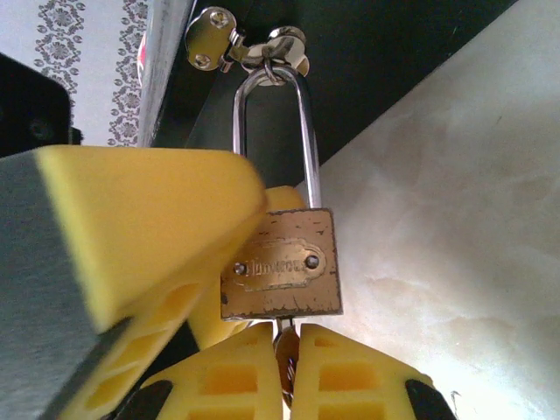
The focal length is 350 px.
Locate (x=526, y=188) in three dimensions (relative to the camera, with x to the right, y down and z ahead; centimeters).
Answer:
(6.7, -0.7, 9.2)

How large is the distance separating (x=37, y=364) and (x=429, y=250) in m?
0.11

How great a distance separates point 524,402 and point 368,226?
7.7cm

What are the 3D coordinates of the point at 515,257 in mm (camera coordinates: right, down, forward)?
(64, 12, 93)

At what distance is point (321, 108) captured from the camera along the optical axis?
0.14 metres

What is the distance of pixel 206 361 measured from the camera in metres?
0.07

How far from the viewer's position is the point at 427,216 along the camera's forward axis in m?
0.12

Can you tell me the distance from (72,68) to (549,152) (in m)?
0.77

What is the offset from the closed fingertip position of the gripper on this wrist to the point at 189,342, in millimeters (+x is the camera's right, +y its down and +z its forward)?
(-31, 8, 22)

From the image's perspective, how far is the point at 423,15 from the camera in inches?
3.96

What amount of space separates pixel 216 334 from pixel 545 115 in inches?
4.56

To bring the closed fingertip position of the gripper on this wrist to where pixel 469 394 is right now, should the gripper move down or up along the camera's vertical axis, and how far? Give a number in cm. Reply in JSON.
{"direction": "down", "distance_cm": 1.8}

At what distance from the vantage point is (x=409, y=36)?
10.7 cm

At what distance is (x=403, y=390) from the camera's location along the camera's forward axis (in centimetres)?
6.1

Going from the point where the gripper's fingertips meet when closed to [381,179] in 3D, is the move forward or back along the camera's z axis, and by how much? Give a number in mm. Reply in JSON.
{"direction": "forward", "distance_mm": 48}

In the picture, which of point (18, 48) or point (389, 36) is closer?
point (389, 36)

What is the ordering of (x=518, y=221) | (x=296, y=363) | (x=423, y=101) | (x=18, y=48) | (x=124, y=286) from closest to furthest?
(x=124, y=286) → (x=296, y=363) → (x=518, y=221) → (x=423, y=101) → (x=18, y=48)

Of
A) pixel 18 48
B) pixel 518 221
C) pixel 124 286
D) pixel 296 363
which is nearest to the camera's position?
pixel 124 286

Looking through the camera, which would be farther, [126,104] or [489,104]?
[126,104]

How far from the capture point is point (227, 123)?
0.461 ft

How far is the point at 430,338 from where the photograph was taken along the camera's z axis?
0.11 meters

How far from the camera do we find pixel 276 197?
0.11 m

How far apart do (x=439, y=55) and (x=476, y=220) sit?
5.7 cm

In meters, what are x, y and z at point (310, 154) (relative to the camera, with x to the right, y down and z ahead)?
(0.008, -0.016, 0.094)

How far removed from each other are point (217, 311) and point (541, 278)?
9.4 cm

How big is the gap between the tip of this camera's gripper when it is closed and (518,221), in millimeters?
73

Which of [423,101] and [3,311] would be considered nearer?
[3,311]
